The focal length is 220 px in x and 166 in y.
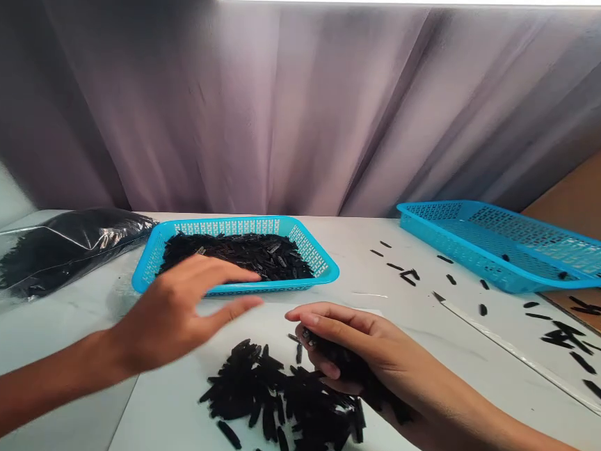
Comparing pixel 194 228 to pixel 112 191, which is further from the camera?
pixel 112 191

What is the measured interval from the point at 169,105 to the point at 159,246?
0.368 m

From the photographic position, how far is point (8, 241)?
24.2 centimetres

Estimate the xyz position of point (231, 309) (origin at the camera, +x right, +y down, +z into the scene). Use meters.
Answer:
(-0.056, 0.093, 0.175)

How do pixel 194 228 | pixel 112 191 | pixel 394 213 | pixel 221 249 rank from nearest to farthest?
pixel 221 249
pixel 194 228
pixel 112 191
pixel 394 213

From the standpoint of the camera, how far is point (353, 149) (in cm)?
45.8

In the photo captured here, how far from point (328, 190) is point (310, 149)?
0.432ft

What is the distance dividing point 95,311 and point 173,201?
0.376 m

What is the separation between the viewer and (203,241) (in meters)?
0.379

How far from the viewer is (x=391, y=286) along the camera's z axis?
40.8 cm

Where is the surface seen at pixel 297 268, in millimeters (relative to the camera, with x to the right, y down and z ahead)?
(-7, 89, 360)

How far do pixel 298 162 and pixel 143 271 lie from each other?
0.421m

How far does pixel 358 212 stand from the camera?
61.0cm

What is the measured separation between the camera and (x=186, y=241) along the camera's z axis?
36.9cm

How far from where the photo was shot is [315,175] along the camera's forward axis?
0.502 m

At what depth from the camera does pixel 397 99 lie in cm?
42.7

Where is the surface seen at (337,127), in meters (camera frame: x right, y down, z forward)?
(0.063, -0.235, 0.421)

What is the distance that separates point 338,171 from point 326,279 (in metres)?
0.304

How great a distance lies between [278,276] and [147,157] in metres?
0.443

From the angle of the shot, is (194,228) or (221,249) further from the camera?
(194,228)

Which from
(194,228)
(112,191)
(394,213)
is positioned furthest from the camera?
(394,213)

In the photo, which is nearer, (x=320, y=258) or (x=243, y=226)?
(x=320, y=258)

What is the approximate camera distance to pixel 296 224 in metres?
0.440
